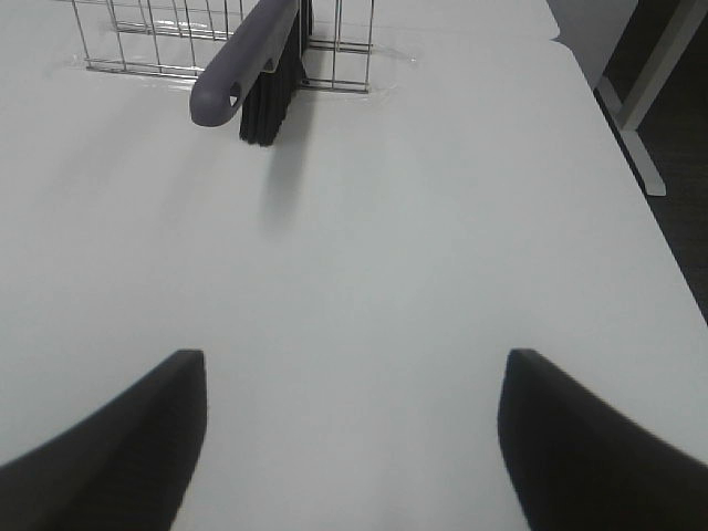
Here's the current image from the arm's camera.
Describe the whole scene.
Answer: A mostly bare, pale, slightly shiny tabletop fills the view, with two dark, blurry gripper fingers at the bottom edge. Near the top, a dark-handled brush with black bristles leans on a metal wire rack. Beyond the table's right edge there is a dark area with a pale metal-looking frame.
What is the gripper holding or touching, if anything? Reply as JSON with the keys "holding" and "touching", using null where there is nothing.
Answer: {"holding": null, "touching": null}
How much farther from the camera is the point at (324, 481) than the point at (682, 487)? No need to be exact.
Answer: Roughly 265 mm.
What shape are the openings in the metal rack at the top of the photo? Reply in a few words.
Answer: Roughly rectangular
Looking at this photo, what's the depth of the brush near (257, 66)? No need to be exact.
Answer: Roughly 427 mm.
The point at (467, 30) — depth? No need to be exact.
Answer: Roughly 712 mm.
